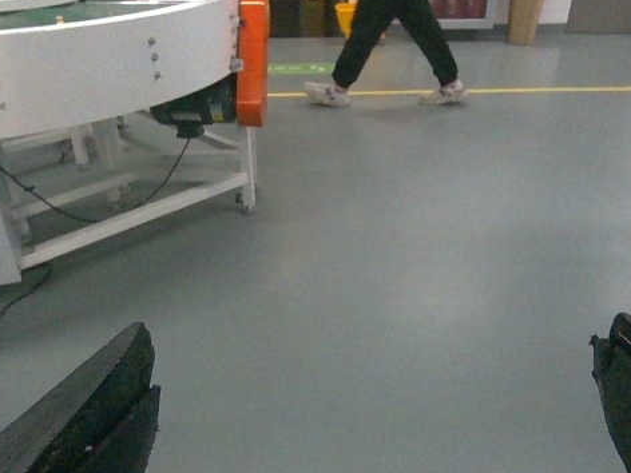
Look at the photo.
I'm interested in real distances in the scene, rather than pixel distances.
the spot at (630, 366) / the spot at (102, 420) distance	8.7 cm.
the spot at (98, 465)–the spot at (618, 386) distance	8.8 cm.
depth at the spot at (67, 385)	8.5 cm.
depth of the spot at (6, 115)	123.0 cm.
est. distance the spot at (67, 385) to the spot at (6, 115)	135.7 cm.
the spot at (618, 386) depth from viewpoint	9.5 cm.
the spot at (102, 420) depth from viewpoint	8.2 cm.
